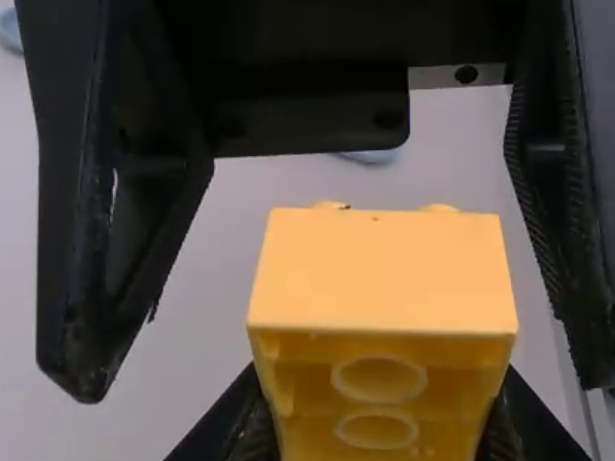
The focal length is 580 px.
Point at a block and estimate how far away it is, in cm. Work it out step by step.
Location: (384, 323)
Opposite edges: (249, 338), (511, 346)
Size in the image = √((511 - 249)² + (346 - 338)²) = 262 px
Physical size ≈ 3.0 cm
Distance from the camera = focal length × physical size / size in the image = 580 × 3.0 / 262 = 6.6 cm
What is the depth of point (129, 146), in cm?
12.4
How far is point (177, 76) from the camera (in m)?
0.127
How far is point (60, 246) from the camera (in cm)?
8.0
